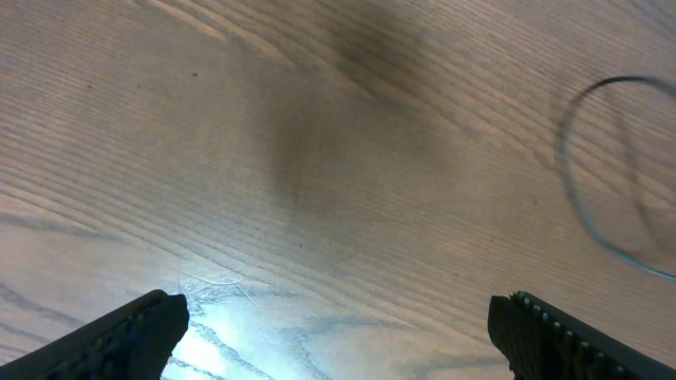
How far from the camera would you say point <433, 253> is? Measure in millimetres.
Depth: 308 millimetres.
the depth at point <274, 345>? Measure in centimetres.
Its depth is about 28.0 centimetres.
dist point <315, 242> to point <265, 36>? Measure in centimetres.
Approximately 18.3 centimetres.
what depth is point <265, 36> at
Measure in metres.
It's about 0.297 metres away.
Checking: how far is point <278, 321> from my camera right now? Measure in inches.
I'd estimate 11.1 inches.
